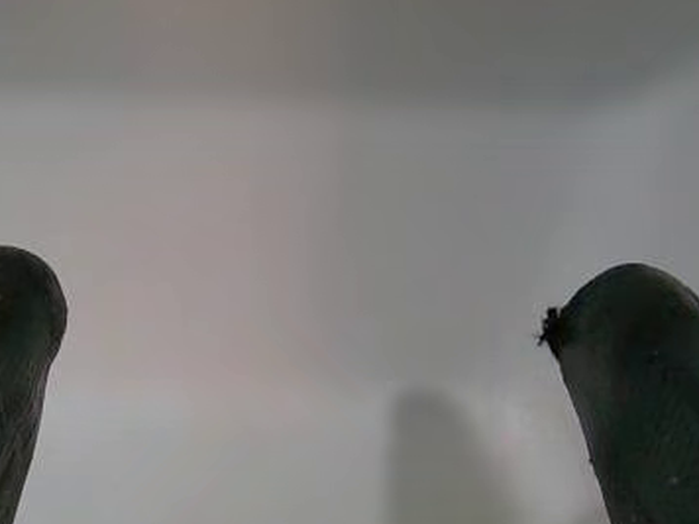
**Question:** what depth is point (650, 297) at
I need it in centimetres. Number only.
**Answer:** 9.1

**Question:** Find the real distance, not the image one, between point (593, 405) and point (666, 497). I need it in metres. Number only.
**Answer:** 0.017

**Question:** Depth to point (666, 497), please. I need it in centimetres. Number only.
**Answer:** 7.9

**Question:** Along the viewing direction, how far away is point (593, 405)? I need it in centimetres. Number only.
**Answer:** 9.5

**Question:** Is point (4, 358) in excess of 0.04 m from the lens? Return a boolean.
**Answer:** True

